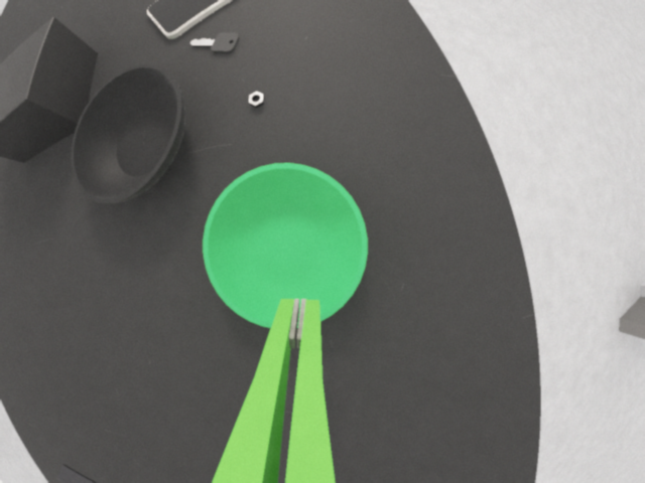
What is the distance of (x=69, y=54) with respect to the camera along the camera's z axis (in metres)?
0.141

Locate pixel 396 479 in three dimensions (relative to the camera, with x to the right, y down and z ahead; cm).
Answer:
(6.2, 20.0, 17.6)

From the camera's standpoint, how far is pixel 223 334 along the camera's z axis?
0.178 metres

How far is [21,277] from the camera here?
18.0 centimetres

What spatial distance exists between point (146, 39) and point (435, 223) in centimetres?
29.0

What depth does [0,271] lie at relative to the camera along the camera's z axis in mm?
181

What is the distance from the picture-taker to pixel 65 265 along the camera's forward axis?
7.07 inches

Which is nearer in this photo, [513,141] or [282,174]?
[282,174]

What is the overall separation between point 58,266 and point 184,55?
0.699 ft

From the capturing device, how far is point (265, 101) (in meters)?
0.179

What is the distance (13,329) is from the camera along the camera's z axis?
0.180m

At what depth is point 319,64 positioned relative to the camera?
179 mm

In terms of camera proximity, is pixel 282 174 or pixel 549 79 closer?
pixel 282 174

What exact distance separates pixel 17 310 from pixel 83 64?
0.267m

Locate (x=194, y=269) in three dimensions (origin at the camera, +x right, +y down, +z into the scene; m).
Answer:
(-0.086, 0.019, 0.178)

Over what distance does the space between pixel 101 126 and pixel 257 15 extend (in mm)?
153
